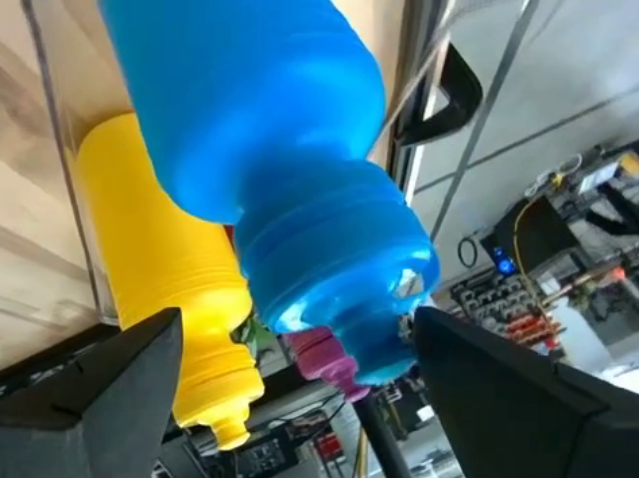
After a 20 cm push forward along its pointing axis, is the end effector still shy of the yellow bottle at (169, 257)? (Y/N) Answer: N
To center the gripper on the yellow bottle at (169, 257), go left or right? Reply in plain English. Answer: Left, judging by the image.
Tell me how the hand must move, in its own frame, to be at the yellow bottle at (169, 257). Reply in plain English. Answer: You'd move 5.6 cm left, 2.4 cm down and 10.5 cm forward.
